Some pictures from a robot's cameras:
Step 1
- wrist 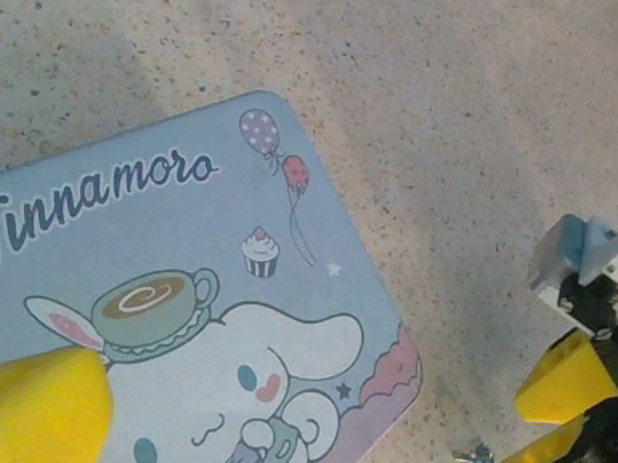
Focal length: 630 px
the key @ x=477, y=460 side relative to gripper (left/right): right
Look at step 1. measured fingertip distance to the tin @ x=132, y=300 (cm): 11
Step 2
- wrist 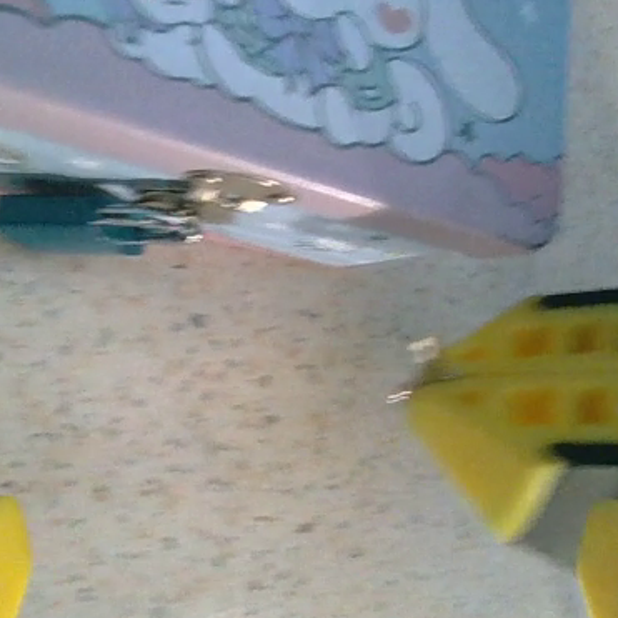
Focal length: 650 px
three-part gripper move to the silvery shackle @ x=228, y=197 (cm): left: 1, up: 3 and forward: 5
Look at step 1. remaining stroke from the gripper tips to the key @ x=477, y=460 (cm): 16
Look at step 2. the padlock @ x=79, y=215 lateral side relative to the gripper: left
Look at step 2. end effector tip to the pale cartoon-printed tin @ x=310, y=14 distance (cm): 9
